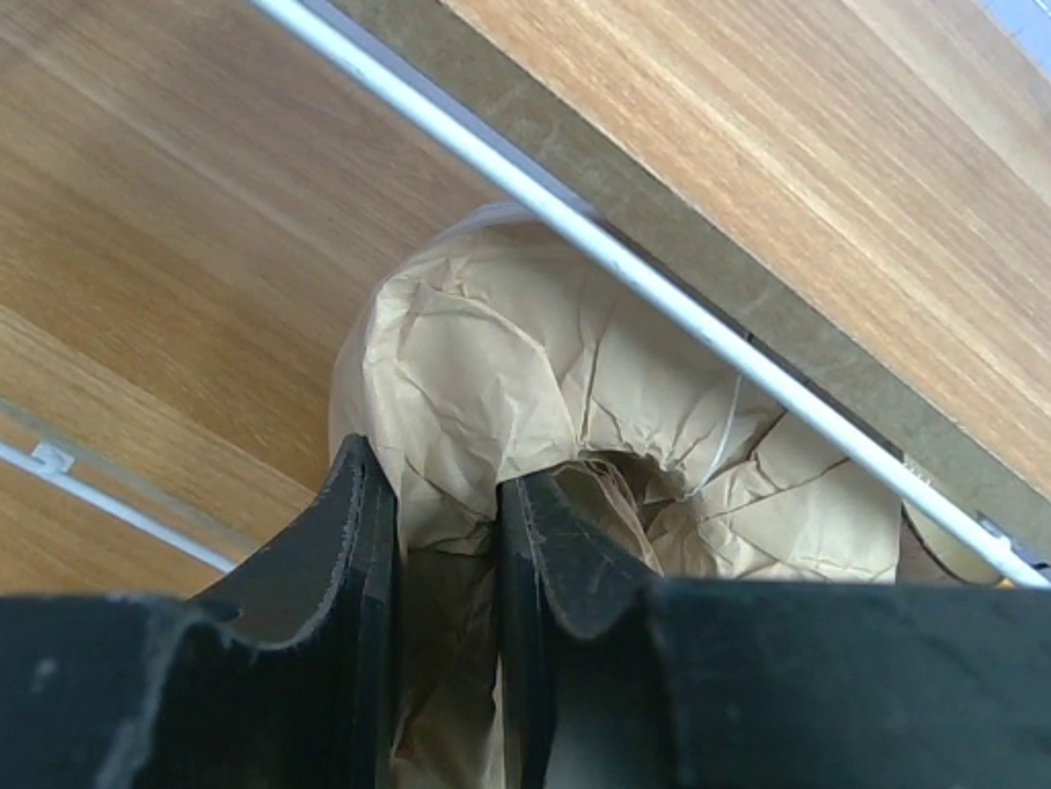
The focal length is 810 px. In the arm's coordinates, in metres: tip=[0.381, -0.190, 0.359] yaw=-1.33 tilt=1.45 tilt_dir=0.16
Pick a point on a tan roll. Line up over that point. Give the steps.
Tan roll: at (589, 406)
Spot straight below the gripper: (449, 467)
Offset right in the picture ≈ 0.002 m
Offset up in the picture ≈ -0.005 m, ignoring height (the point only appears above the landing spot because of the viewpoint)
Picture right, in the arm's axes = (cos(yaw), sin(yaw)) = (cos(-1.33), sin(-1.33)) = (0.238, -0.971)
Picture up, in the arm's axes = (-sin(yaw), cos(yaw)) = (0.971, 0.238)
Move = offset right × picture right + offset up × picture up = 0.002 × (0.238, -0.971) + (-0.005) × (0.971, 0.238) = (-0.004, -0.003) m
Goal = tip + move = (0.381, -0.190) + (-0.004, -0.003) = (0.377, -0.193) m
Length of the move = √((-0.004)² + (-0.003)²) = 0.005 m
Lined up already (within 0.02 m)? 0.005 < 0.02, so yes
